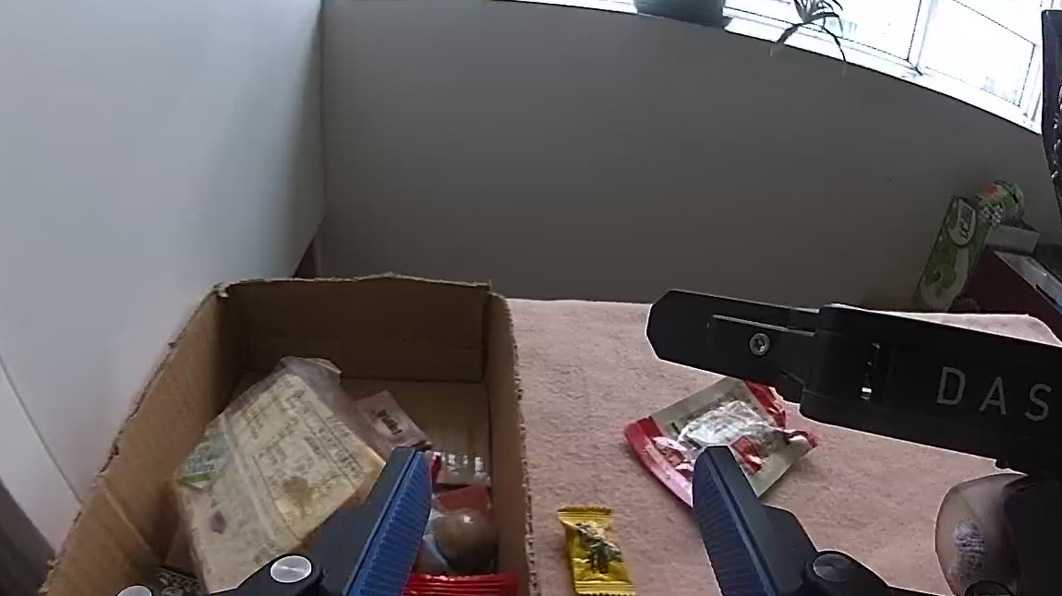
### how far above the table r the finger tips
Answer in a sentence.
The drop is 119 mm.

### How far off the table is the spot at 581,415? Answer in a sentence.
Its height is 0 mm.

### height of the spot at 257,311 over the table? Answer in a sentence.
It's 40 mm up.

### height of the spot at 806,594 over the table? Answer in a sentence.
It's 152 mm up.

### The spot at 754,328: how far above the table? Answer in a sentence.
It's 152 mm up.

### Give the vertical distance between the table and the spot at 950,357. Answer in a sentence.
It's 176 mm up.

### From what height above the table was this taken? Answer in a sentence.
The camera is at 218 mm.

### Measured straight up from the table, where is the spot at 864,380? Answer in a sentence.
Its height is 167 mm.

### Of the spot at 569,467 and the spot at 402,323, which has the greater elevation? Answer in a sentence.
It's the spot at 402,323.

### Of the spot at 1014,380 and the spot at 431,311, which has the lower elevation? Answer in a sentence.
The spot at 431,311 is lower.

